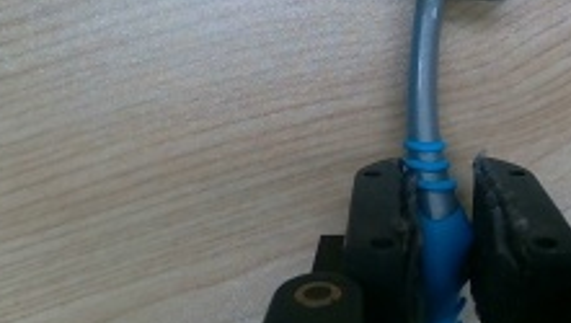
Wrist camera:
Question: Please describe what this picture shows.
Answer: A black gripper is positioned around a slender grey and blue object, which resembles a toothbrush handle, above a light wood-grained surface.

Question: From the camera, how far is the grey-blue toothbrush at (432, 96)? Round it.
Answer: Somewhere near 9 cm.

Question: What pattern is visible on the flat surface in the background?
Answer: The surface displays a light wood grain with fine streaks.

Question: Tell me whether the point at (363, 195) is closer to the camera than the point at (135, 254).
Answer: Yes

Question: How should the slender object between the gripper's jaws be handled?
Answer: It should be gripped gently but securely around its thicker blue section and kept from twisting.

